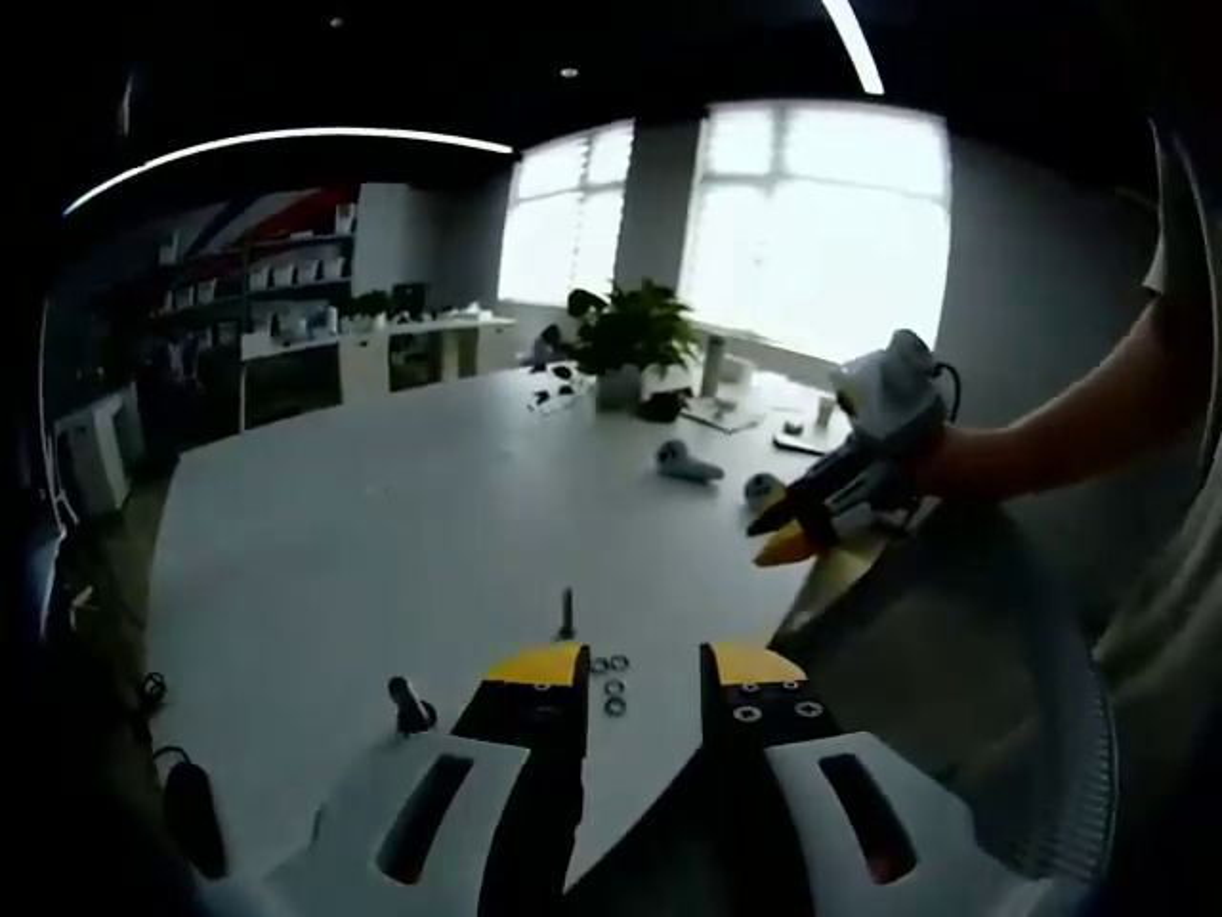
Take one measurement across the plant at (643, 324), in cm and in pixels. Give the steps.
Real span ≈ 30.1 cm
Endpoints: (577, 333), (687, 319)
Span in pixels = √((687 - 577)² + (333 - 319)²) = 111 px
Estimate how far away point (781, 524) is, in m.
0.318
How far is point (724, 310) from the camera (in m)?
2.622
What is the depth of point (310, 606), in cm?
32.3
